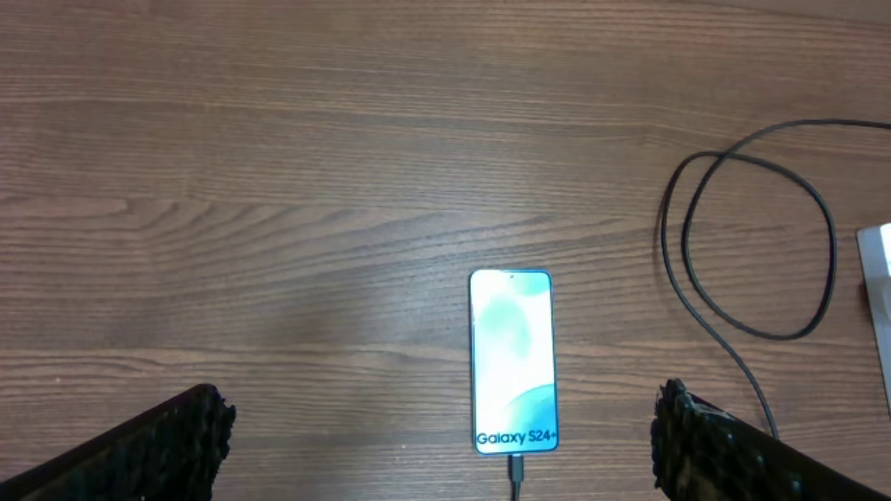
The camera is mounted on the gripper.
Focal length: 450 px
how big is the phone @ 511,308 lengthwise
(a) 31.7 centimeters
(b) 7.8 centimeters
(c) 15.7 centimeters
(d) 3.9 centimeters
(c)
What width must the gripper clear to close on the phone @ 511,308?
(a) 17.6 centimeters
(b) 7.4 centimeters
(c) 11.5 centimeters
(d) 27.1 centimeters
(b)
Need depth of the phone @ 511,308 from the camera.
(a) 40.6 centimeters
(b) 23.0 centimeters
(a)
